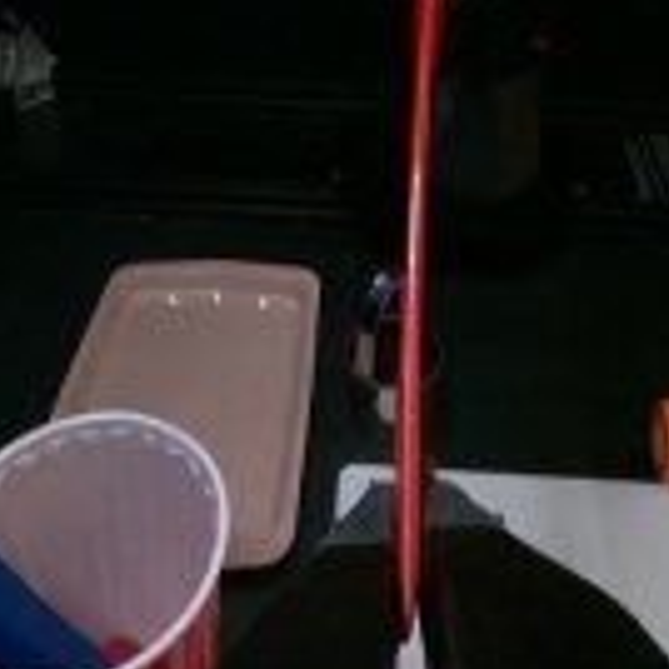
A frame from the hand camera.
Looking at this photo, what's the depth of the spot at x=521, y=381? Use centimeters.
~44.4 centimeters
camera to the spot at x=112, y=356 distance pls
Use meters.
~0.468 meters
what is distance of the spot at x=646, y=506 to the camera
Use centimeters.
~37.5 centimeters
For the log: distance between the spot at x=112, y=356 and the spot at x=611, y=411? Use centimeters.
~29.2 centimeters
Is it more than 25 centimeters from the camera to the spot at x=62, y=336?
Yes
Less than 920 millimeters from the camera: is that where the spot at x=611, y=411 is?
Yes
